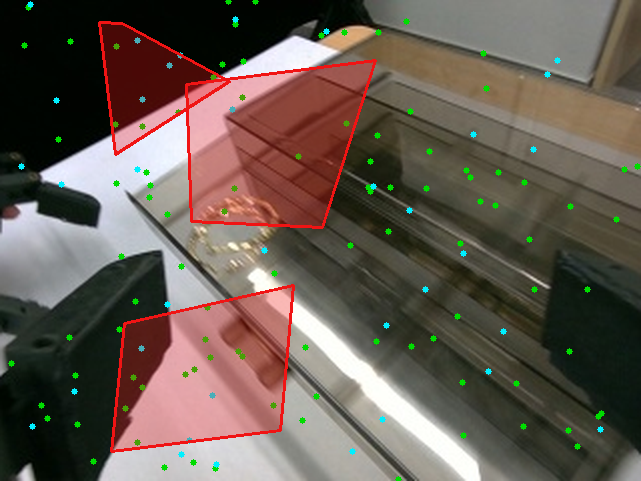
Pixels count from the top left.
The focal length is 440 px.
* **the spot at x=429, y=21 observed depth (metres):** 1.503
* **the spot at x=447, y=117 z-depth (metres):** 0.293
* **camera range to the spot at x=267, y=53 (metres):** 0.521
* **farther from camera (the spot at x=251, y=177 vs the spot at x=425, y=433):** spot at x=251, y=177
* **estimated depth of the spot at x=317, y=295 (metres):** 0.285
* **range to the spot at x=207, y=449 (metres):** 0.229
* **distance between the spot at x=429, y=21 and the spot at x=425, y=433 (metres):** 1.577
